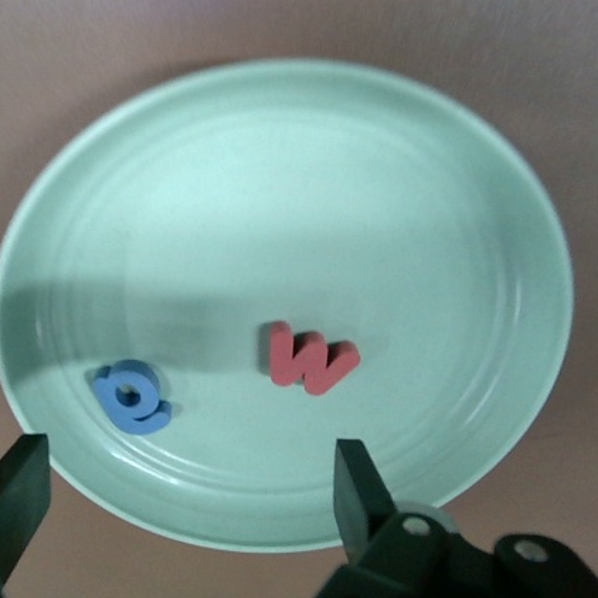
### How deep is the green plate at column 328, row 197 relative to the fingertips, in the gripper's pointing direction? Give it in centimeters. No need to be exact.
3

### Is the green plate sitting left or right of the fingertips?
right

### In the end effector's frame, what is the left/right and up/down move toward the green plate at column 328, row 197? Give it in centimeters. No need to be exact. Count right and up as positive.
5, 8

